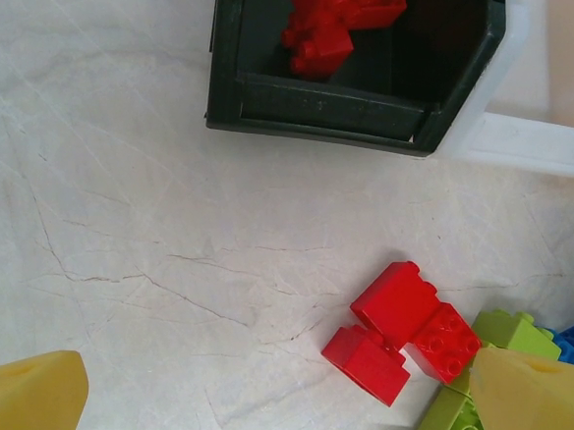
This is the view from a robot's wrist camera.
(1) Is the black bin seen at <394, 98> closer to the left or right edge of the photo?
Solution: right
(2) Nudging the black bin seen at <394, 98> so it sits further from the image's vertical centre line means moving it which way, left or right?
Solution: right
